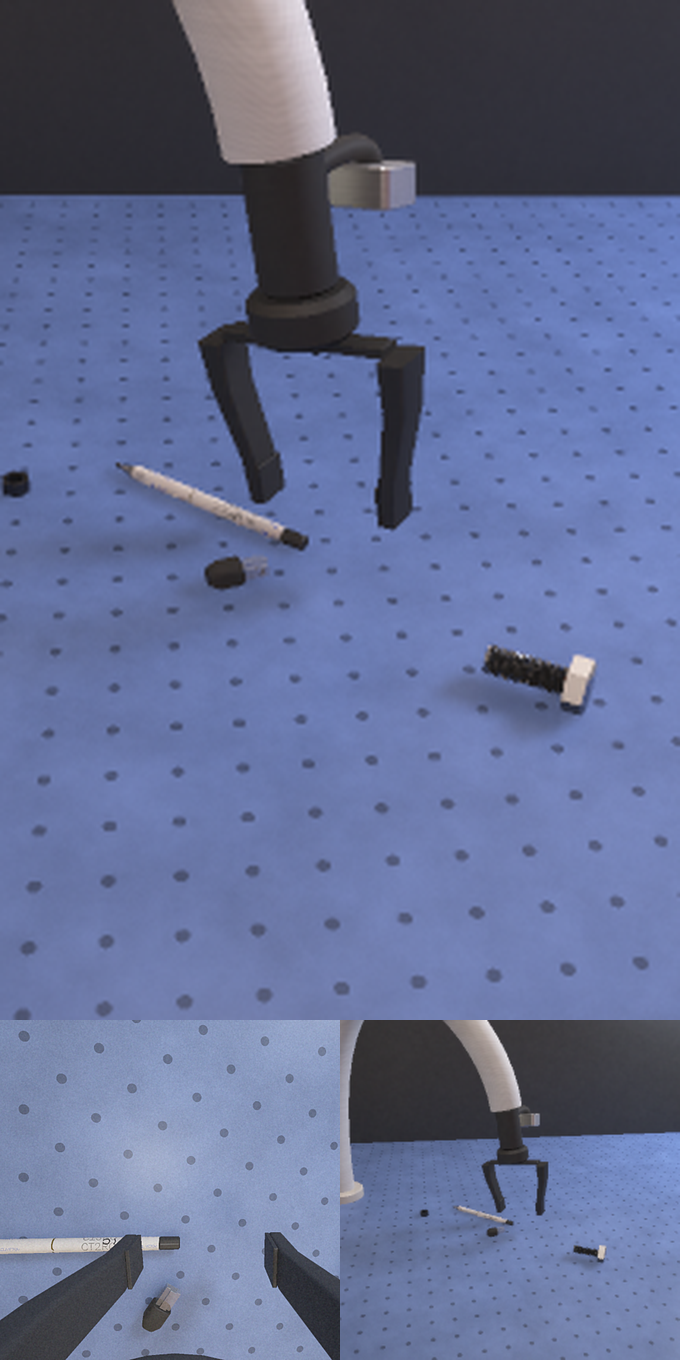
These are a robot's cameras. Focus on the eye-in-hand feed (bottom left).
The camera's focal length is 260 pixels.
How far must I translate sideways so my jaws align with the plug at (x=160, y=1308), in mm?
left 31

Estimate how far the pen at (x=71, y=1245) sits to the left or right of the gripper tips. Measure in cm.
left 9

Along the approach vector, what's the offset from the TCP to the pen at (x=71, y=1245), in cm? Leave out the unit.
1

